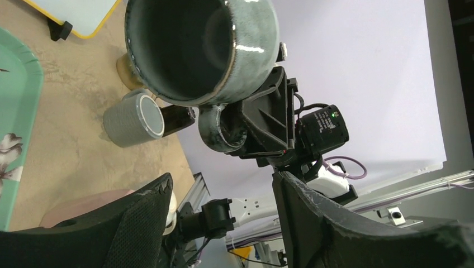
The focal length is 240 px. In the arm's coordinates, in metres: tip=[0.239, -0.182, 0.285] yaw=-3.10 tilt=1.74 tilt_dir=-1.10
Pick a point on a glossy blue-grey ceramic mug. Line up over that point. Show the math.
Glossy blue-grey ceramic mug: pixel (203, 44)
Going straight down, the gripper lands: left of the image
Offset right in the image ≈ -0.079 m (measured in the arm's xy plane; from this camera angle, the point appears right of the landing spot)
Offset up in the image ≈ 0.080 m
Image right, in the arm's axes = (cos(yaw), sin(yaw)) = (cos(-3.10), sin(-3.10)) = (-0.999, -0.042)
Image up, in the arm's axes = (-sin(yaw), cos(yaw)) = (0.042, -0.999)
Move = offset right · image right + offset up · image up = -0.079 · (-0.999, -0.042) + 0.080 · (0.042, -0.999) = (0.082, -0.077) m
New position = tip + move = (0.239, -0.182) + (0.082, -0.077) = (0.321, -0.259) m
Distance to move = √(0.082² + (-0.077)²) = 0.112 m
Lined up before moving (within 0.02 m)? 0.112 ≥ 0.02, so no
